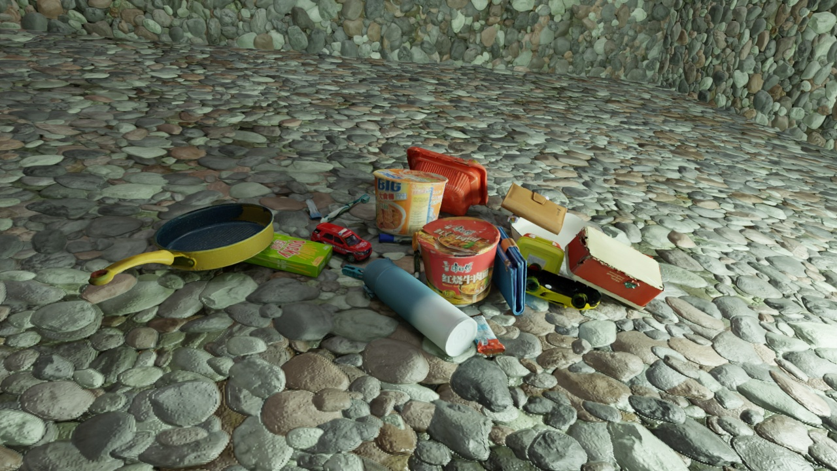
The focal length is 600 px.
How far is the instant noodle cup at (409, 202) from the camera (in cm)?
120.7
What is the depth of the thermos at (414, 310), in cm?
93.9
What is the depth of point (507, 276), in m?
1.02
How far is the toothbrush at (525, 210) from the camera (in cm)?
130.0
